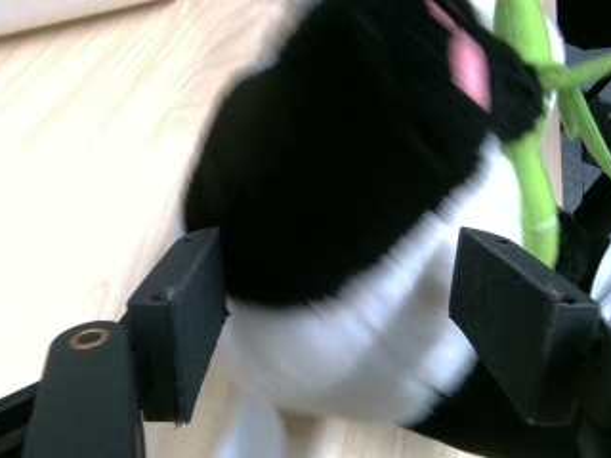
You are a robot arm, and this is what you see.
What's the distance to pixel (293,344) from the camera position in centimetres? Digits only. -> 11.0
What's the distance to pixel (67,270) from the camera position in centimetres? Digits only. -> 20.0
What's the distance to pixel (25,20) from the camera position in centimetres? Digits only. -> 25.5
